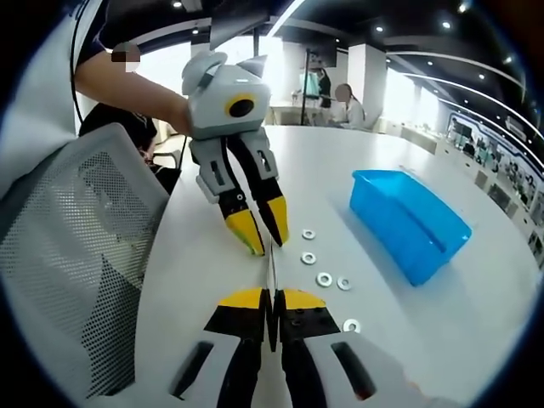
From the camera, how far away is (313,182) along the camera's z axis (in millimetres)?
309

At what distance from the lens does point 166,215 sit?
0.223 m

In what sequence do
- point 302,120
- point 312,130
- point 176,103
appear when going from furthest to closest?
point 302,120
point 312,130
point 176,103

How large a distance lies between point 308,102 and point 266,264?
2.380 m

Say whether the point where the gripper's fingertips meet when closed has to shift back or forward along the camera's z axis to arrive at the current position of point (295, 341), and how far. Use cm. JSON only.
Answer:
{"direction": "back", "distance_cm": 6.7}

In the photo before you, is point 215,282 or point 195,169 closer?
point 215,282

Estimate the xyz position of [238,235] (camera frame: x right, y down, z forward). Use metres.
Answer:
(-0.033, 0.026, 0.165)

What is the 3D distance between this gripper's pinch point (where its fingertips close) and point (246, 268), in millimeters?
49

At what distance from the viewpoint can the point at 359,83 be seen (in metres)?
2.968

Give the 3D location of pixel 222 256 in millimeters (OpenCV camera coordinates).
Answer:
(-52, 49, 174)

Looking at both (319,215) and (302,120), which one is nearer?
(319,215)

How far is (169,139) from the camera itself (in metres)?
3.402

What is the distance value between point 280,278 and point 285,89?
4.127 meters

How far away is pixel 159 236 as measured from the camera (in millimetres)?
189

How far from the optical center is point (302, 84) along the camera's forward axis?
168.0 centimetres

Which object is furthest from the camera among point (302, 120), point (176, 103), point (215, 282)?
point (302, 120)

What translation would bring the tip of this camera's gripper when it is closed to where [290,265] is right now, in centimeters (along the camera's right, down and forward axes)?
(1.2, -0.7, 4.2)

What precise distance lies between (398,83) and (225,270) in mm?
5291

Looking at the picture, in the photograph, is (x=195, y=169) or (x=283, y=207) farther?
(x=195, y=169)

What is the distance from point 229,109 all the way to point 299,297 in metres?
0.150

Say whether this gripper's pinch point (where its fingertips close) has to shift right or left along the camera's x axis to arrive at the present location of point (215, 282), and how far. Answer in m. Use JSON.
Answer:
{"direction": "left", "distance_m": 0.057}

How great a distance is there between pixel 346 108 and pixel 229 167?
8.301 ft

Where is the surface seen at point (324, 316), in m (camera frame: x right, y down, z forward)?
(0.024, 0.052, 0.073)

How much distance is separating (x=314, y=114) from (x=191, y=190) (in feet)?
7.485

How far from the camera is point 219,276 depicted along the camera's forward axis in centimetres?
15.4

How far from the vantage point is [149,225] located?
0.224 meters

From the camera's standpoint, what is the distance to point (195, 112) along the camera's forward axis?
5.05 inches
